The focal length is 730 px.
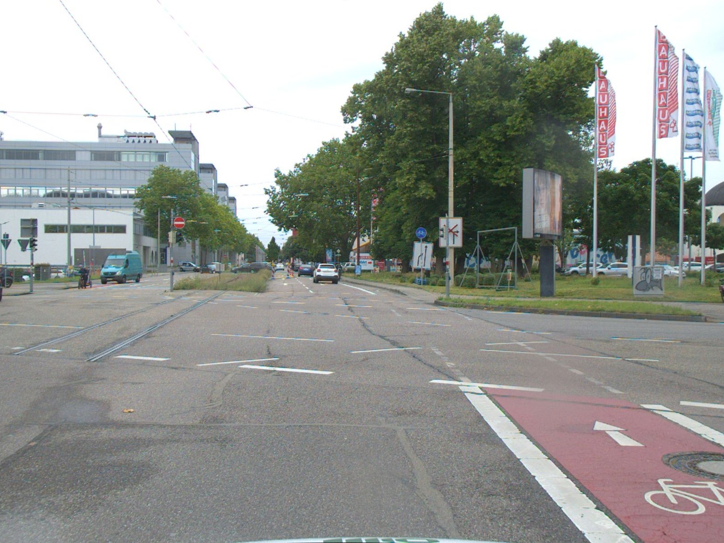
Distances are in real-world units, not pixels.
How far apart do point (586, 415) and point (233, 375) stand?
15.5ft

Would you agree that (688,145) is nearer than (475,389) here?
No

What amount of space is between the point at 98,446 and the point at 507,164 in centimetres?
5250

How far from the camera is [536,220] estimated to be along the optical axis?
31.4 m

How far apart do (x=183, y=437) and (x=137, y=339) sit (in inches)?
338

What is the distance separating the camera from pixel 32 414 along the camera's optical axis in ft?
24.3

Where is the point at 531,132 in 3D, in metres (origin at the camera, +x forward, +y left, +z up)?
(55.25, -12.76, 9.93)

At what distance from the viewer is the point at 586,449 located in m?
6.20

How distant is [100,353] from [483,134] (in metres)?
47.9

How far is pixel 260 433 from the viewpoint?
6.79 m

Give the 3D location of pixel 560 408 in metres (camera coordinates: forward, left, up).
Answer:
(7.95, -2.15, -1.41)

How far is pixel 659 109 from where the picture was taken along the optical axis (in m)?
34.7

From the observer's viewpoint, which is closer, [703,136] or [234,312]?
[234,312]

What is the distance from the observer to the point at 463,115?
62042mm

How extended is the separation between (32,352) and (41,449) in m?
7.09

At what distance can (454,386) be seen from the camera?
9179 mm

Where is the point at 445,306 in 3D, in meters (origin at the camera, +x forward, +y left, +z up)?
(27.83, -3.17, -1.27)

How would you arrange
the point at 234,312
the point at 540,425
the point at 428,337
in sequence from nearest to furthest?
the point at 540,425 < the point at 428,337 < the point at 234,312

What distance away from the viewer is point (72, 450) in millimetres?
6038

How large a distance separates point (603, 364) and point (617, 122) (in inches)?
1238

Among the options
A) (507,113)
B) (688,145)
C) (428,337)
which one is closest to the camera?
(428,337)

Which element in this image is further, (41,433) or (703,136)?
(703,136)

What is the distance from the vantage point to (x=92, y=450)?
241 inches
